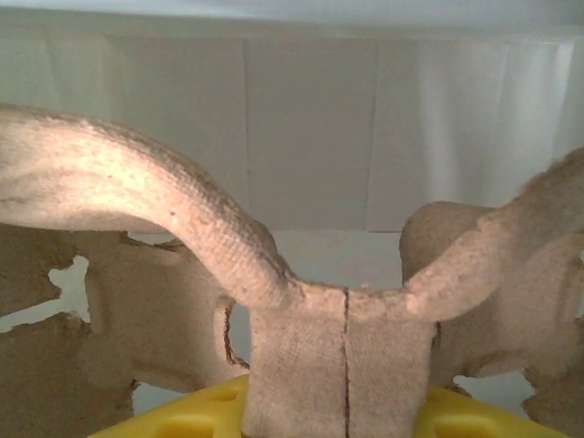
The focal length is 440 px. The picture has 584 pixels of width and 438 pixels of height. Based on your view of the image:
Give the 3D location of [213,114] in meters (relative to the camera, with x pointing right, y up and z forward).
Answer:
(-0.042, 0.057, 0.244)

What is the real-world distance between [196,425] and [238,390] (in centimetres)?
1.2

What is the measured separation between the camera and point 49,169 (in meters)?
0.07

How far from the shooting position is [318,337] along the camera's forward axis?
0.06 m

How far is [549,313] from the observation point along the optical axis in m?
0.10

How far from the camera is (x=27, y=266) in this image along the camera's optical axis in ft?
0.35

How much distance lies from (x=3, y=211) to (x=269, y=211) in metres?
0.19

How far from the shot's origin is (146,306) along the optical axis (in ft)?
0.34

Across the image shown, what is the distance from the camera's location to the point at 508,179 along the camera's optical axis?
0.835ft

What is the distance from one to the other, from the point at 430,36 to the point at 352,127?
0.06m

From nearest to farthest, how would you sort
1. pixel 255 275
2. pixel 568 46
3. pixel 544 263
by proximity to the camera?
pixel 255 275 < pixel 544 263 < pixel 568 46

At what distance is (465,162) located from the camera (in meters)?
0.25

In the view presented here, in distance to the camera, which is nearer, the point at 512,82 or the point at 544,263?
the point at 544,263

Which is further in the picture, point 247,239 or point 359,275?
point 359,275

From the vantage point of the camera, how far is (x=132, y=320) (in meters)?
0.11

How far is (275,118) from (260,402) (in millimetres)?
199

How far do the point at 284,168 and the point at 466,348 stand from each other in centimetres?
17.0

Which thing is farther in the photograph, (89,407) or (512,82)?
(512,82)

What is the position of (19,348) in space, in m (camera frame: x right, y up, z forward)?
(-0.066, -0.032, 0.109)

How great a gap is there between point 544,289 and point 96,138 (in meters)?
0.10

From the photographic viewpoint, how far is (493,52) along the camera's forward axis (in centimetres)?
23.3

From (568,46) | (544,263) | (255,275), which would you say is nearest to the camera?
(255,275)

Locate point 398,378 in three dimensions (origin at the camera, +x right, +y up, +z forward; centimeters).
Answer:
(1.5, -2.2, 6.0)
